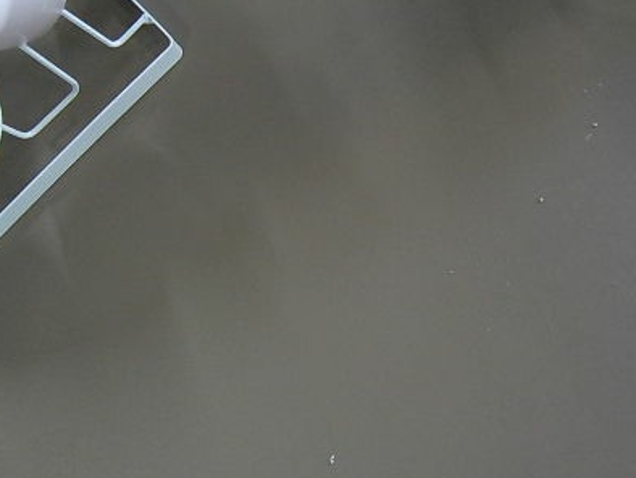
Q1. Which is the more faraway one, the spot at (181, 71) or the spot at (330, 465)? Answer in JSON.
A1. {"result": "spot at (181, 71)"}

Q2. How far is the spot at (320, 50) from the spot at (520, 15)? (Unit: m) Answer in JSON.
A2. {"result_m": 0.113}

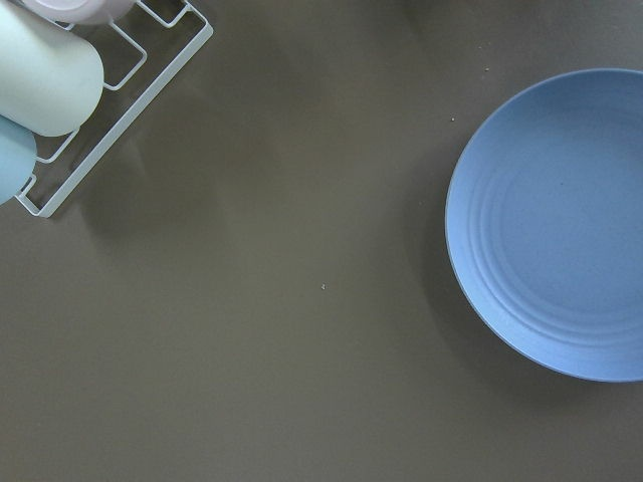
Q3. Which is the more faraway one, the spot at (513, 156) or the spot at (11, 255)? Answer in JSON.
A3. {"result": "spot at (11, 255)"}

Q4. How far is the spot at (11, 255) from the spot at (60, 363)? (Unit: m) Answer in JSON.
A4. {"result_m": 0.109}

